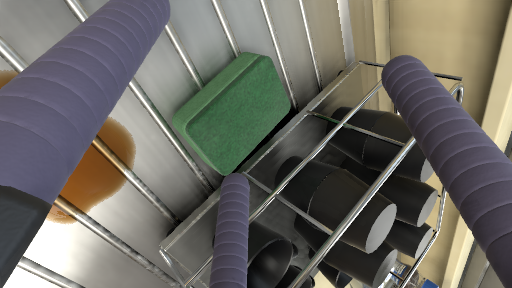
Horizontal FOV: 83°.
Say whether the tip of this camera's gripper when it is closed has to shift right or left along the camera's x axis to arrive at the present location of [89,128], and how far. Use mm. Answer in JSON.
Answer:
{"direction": "left", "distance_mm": 35}

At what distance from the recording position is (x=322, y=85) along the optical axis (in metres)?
0.350

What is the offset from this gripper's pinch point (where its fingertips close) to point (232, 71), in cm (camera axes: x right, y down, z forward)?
(-2.3, -3.7, 10.2)

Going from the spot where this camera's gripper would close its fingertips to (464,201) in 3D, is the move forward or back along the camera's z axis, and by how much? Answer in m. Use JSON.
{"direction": "back", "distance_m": 0.065}

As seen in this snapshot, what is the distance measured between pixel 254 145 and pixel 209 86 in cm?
6.6

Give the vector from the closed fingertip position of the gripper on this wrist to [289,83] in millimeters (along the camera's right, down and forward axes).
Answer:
(33, -42, 172)

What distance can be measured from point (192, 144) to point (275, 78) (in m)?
0.091

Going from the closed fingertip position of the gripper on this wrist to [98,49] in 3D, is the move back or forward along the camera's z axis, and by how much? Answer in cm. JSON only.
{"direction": "back", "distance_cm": 7.6}

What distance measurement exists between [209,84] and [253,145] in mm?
66

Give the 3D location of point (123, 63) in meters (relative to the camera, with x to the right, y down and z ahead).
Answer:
(-0.032, -0.019, 0.069)

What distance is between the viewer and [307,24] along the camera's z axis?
0.298 metres

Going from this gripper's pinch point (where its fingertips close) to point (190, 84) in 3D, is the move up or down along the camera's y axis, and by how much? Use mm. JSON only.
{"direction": "up", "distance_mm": 26}

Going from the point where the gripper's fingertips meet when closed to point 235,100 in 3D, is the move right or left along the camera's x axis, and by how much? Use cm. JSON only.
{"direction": "left", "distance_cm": 2.0}

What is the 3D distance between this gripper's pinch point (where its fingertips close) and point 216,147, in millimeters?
107

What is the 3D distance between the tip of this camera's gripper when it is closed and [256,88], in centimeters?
10.5

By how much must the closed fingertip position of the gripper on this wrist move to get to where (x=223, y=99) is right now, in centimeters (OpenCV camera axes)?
(-2.9, -1.1, 8.5)

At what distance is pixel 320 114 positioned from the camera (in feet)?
1.003

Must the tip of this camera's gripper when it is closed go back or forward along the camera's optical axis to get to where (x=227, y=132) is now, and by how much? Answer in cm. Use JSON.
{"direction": "forward", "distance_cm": 9.9}

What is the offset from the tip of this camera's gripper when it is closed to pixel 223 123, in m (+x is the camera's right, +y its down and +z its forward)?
(-0.030, 0.007, 0.093)

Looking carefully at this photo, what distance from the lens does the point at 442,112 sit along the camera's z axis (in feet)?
0.295
